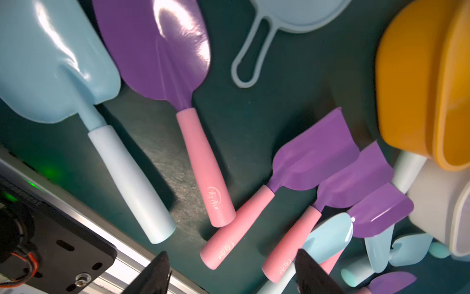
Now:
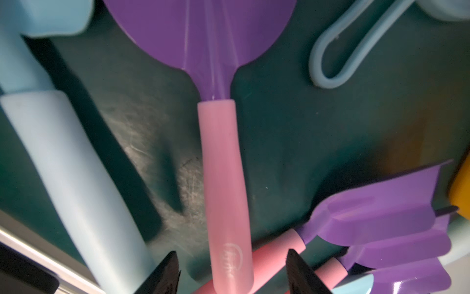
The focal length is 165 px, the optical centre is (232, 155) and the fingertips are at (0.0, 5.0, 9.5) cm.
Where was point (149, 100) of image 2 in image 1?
[152, 120]
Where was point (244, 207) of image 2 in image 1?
[214, 163]
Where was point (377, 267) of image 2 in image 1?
[348, 206]
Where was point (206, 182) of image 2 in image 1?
[190, 157]
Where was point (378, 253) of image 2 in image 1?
[344, 193]
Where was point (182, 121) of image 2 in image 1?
[171, 127]
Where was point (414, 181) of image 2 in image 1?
[329, 125]
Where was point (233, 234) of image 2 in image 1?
[211, 181]
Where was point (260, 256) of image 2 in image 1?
[244, 208]
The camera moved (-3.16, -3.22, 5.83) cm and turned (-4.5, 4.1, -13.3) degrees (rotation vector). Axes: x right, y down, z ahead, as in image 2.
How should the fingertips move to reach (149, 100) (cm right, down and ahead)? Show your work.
Match in image 1: (152, 120)
Lens distortion: small, but non-square pixels can throw off triangulation
Depth ≈ 7.5 cm
Right of the camera = (x - centre x) * depth / focal length = (149 - 232) * 7.5 / 165 = -3.8 cm
Down from the camera = (y - centre y) * depth / focal length = (100 - 155) * 7.5 / 165 = -2.5 cm
Offset = (right, down, depth) - fingertips = (-3.8, -2.5, 7.5) - (0.0, 5.0, 9.5) = (-3.8, -7.5, -2.0) cm
Between the fingers? no
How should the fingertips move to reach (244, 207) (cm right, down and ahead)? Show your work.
Match in image 1: (214, 163)
Lens distortion: small
Corrected for the turn = (214, 163) rotated by (4.5, -4.1, 13.3) degrees = (202, 144)
Shift in y = 144 - 207 = -63 px
Pixels from centre = 144 - 155 = -11 px
Depth = (focal length * move down - pixels from centre * move ahead) / shift = (165 * (-3.22) - (-11) * 5.83) / (-63) = (-531.3 - (-64.13)) / (-63) = -467.17 / (-63) = 7.4 cm
Right of the camera = (x - centre x) * depth / focal length = (244 - 232) * 7.4 / 165 = 0.5 cm
Down from the camera = (y - centre y) * depth / focal length = (207 - 155) * 7.4 / 165 = 2.3 cm
Offset = (right, down, depth) - fingertips = (0.5, 2.3, 7.4) - (0.0, 5.0, 9.5) = (0.5, -2.7, -2.1) cm
Between the fingers? no
